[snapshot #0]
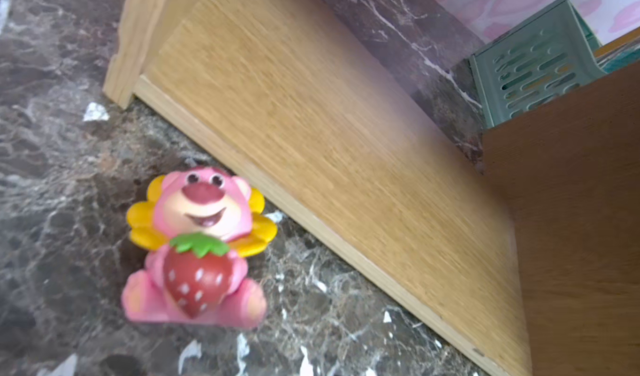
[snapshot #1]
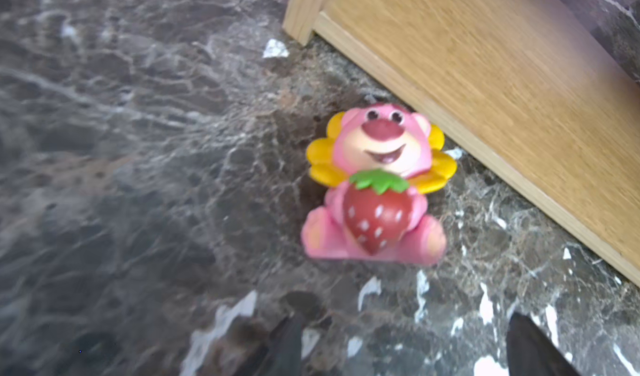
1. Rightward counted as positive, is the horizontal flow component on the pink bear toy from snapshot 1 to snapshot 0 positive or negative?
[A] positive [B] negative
B
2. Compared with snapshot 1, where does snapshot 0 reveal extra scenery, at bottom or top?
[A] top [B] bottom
A
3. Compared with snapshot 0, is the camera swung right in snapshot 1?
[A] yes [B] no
B
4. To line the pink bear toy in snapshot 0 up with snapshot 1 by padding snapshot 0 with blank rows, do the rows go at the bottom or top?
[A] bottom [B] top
A
